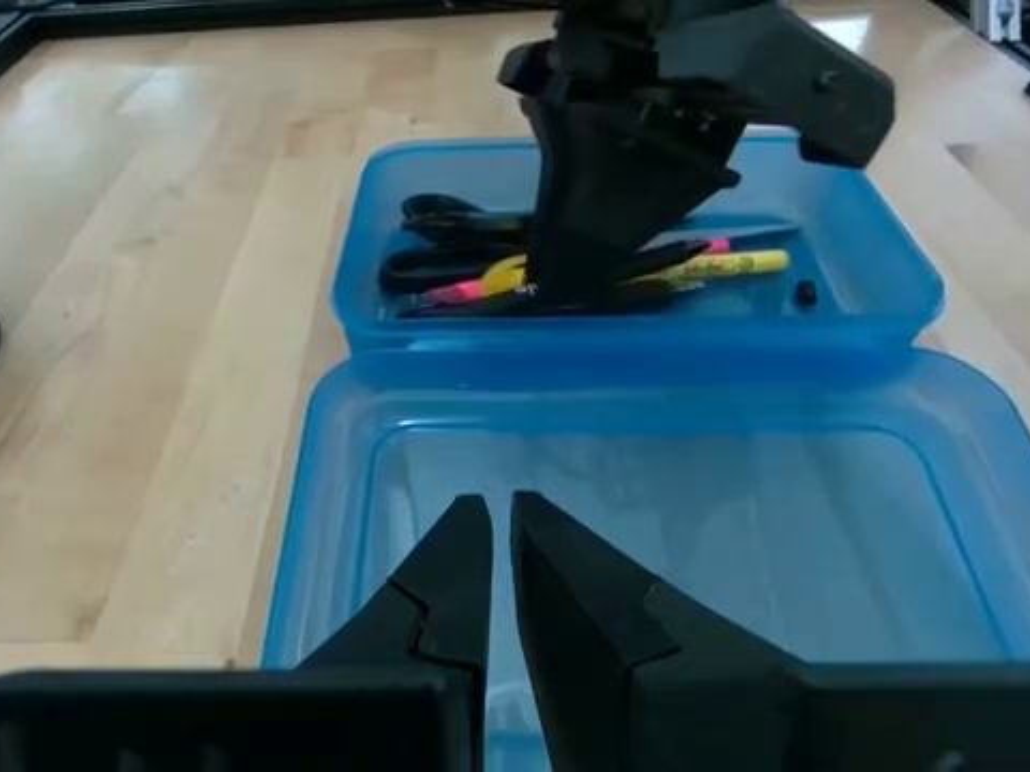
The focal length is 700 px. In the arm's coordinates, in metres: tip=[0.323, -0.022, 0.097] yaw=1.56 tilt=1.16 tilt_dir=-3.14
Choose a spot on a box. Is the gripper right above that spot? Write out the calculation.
Box: pixel (679, 515)
Where the gripper would land: (481, 766)
Gap right in the image ≈ 0.072 m
Gap up in the image ≈ 0.077 m
Image right, in the arm's axes = (cos(yaw), sin(yaw)) = (cos(1.56), sin(1.56)) = (0.011, 1.000)
Image up, in the arm's axes = (-sin(yaw), cos(yaw)) = (-1.000, 0.011)
Move = gap right × image right + gap up × image up = 0.072 × (0.011, 1.000) + 0.077 × (-1.000, 0.011) = (-0.076, 0.073) m
Target = tip + move = (0.323, -0.022) + (-0.076, 0.073) = (0.247, 0.051) m
Length of the move = √((-0.076)² + 0.073²) = 0.105 m
Lined up (within 0.02 m)? 0.105 ≥ 0.02, so no
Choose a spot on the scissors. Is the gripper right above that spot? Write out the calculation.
Scissors: pixel (453, 213)
Where the gripper would land: (481, 766)
Gap right in the image ≈ 0.001 m
Gap up in the image ≈ 0.225 m
Image right, in the arm's axes = (cos(yaw), sin(yaw)) = (cos(1.56), sin(1.56)) = (0.011, 1.000)
Image up, in the arm's axes = (-sin(yaw), cos(yaw)) = (-1.000, 0.011)
Move = gap right × image right + gap up × image up = 0.001 × (0.011, 1.000) + 0.225 × (-1.000, 0.011) = (-0.225, 0.003) m
Target = tip + move = (0.323, -0.022) + (-0.225, 0.003) = (0.098, -0.019) m
Length of the move = √((-0.225)² + 0.003²) = 0.225 m
Lined up (within 0.02 m)? 0.225 ≥ 0.02, so no
